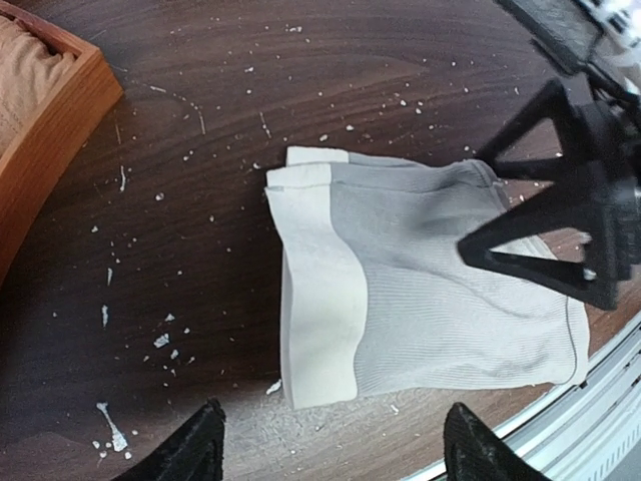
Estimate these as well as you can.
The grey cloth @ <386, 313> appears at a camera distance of 169 mm.
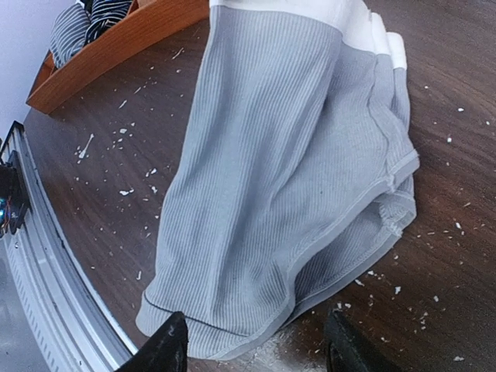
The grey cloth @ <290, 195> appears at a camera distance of 150 mm.
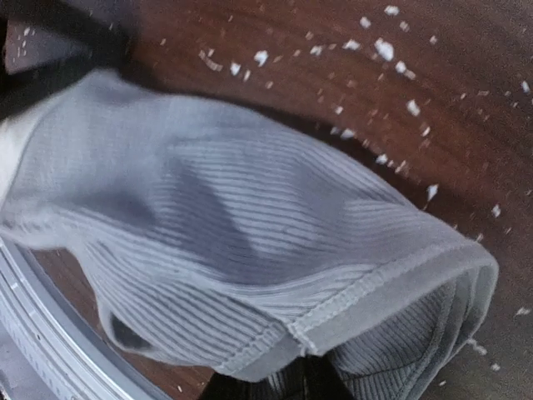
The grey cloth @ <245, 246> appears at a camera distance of 65 mm.
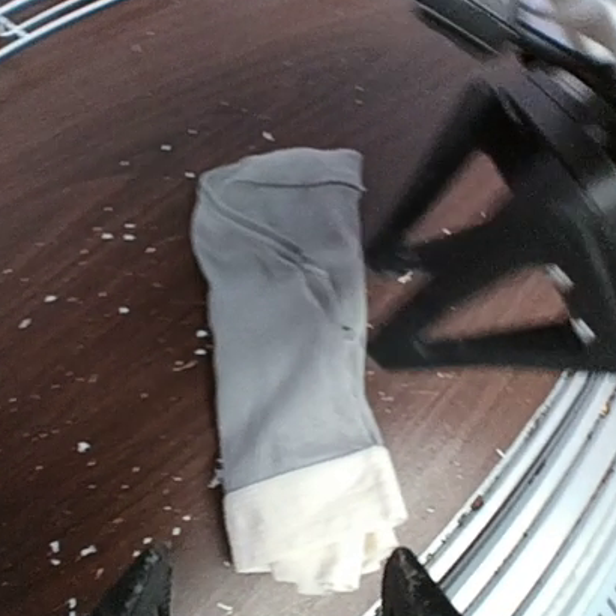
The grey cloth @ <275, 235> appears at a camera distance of 268 mm.
